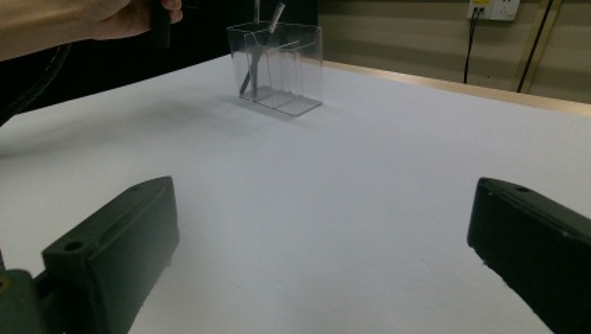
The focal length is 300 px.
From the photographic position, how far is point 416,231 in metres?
0.218

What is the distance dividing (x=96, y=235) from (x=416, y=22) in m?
1.627

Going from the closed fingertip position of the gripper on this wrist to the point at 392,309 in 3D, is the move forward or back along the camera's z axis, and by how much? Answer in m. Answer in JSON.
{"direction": "forward", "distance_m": 0.059}

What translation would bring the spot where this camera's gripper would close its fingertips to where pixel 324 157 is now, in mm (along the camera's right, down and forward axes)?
(21, -15, 197)

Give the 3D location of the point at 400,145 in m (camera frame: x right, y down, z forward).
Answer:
(0.110, -0.022, 0.316)

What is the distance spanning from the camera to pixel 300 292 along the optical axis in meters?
0.185

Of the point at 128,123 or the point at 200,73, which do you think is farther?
the point at 200,73

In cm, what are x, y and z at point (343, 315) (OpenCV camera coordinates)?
(2.8, 8.4, 17.1)

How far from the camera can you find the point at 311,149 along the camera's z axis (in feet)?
1.060

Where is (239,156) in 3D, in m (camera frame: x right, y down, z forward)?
(-0.060, -0.011, 0.323)

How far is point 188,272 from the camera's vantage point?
204 millimetres

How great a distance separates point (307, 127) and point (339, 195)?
13.2cm

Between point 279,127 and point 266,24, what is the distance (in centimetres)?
16.6

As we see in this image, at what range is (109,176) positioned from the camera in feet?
1.016

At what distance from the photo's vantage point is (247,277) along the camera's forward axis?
7.76 inches

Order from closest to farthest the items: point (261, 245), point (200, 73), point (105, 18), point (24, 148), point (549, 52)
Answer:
1. point (261, 245)
2. point (105, 18)
3. point (24, 148)
4. point (200, 73)
5. point (549, 52)

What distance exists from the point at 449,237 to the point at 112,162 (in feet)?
1.111

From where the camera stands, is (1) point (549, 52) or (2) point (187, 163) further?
(1) point (549, 52)

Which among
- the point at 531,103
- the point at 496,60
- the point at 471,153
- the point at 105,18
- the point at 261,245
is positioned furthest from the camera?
the point at 496,60

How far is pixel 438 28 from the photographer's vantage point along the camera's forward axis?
4.451 feet

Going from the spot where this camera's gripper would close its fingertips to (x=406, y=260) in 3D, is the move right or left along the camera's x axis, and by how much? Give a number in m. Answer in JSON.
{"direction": "right", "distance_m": 0.064}

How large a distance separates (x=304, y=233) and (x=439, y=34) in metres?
1.465

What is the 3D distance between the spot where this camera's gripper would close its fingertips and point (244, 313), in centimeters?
11.0

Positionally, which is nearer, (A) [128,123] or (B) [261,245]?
(B) [261,245]

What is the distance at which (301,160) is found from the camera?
307 mm

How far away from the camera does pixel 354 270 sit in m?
0.195

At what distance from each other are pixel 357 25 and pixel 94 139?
4.944 ft
